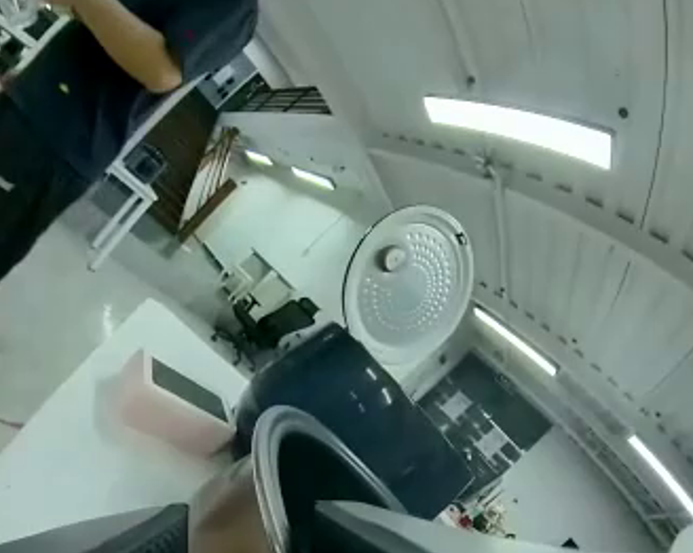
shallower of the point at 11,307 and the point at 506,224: The point at 11,307.
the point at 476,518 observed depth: 7.5 ft.
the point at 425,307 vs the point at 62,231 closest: The point at 425,307.
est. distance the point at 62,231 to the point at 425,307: 9.1 ft.
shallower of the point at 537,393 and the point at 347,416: The point at 347,416.
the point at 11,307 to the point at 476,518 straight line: 11.8 ft.
